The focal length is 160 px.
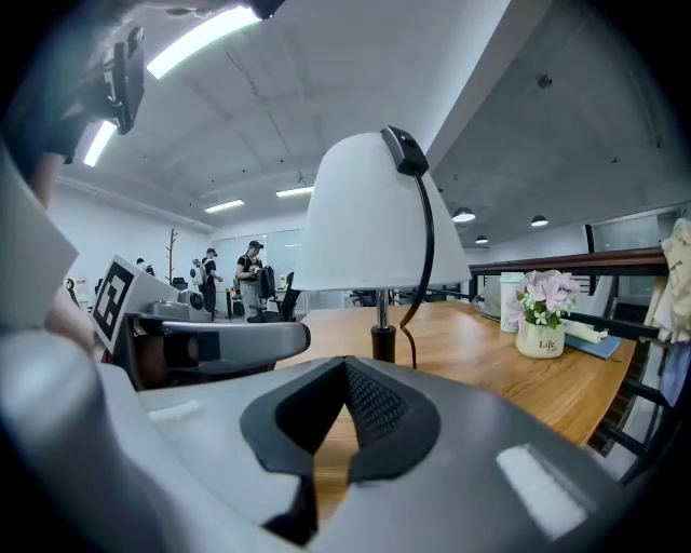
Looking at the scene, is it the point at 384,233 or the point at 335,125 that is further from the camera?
the point at 335,125

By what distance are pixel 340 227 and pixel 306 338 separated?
0.285 feet

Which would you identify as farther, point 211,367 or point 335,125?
point 335,125

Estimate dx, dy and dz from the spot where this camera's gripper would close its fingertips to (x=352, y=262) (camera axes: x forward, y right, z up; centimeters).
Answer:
(1.1, 1.1, 6.2)

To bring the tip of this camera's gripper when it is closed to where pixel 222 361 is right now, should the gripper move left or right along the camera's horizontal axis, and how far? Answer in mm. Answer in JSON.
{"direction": "left", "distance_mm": 66}

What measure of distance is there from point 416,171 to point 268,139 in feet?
12.153

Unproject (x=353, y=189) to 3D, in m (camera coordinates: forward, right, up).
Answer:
(0.127, 0.006, 0.072)

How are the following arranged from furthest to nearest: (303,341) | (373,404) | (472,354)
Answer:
(472,354) → (303,341) → (373,404)

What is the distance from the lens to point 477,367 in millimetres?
265

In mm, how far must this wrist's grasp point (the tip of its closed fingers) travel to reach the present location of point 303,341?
23

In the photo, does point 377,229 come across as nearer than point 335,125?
Yes

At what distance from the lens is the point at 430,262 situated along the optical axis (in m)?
0.112

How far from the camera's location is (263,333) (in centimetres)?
9.4

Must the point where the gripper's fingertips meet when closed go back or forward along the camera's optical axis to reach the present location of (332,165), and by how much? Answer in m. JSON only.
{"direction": "forward", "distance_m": 0.039}

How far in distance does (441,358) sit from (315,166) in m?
4.033

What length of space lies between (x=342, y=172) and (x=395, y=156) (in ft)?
0.160

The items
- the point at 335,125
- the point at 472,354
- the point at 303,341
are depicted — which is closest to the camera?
the point at 303,341

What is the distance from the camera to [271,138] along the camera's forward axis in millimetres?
2381

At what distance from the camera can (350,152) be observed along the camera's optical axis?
0.136 metres

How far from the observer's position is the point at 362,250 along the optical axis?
0.117m

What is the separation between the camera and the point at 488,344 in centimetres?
34.6

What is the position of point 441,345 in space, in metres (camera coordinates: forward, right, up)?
(0.407, 0.269, -0.197)

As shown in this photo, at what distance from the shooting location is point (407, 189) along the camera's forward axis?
118mm

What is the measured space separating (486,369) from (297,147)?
12.714 ft

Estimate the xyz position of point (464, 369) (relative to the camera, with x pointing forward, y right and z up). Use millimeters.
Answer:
(271, 249, -198)

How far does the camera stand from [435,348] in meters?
0.393

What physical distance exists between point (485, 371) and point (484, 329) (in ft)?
0.872
